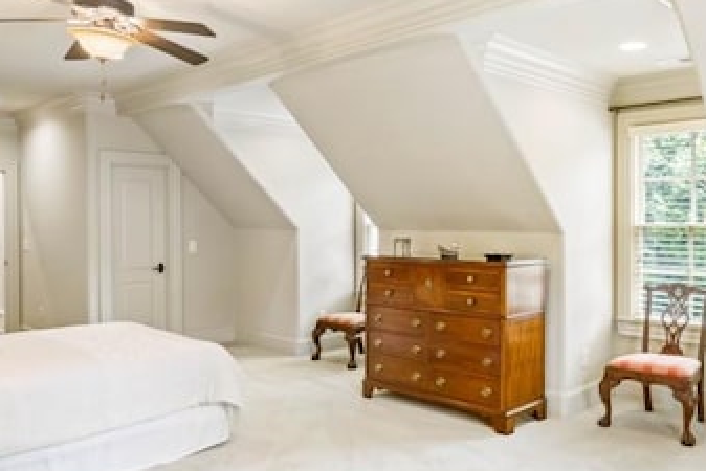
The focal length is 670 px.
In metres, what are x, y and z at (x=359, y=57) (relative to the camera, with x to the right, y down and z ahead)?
(0.06, -1.12, 4.26)

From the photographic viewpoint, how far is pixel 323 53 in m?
4.40

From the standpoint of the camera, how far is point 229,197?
7.43 metres

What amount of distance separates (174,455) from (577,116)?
343 centimetres

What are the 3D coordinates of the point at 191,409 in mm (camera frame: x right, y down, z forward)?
(-914, 1012, 4060)

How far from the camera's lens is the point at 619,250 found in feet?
16.8

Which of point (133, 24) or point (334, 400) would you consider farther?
point (334, 400)

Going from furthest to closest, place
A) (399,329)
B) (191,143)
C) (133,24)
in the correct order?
(191,143) → (399,329) → (133,24)

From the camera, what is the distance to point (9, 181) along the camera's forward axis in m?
8.32

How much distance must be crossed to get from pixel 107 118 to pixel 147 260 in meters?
1.51

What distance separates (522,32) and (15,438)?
3.36 metres

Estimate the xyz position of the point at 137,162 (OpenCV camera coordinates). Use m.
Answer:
(-2.20, -0.76, 7.36)

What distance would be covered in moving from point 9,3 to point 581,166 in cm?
376

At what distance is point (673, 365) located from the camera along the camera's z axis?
406 cm

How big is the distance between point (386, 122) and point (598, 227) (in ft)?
5.92

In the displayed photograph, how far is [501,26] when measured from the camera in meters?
3.67

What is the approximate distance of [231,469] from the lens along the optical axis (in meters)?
3.78

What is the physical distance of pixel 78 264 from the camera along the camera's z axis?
23.8 ft

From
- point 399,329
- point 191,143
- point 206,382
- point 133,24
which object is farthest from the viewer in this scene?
point 191,143

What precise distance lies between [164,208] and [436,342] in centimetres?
400

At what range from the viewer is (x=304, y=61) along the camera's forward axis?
4.57 m

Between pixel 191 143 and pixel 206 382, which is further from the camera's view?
pixel 191 143

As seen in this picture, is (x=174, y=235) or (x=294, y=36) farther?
(x=174, y=235)
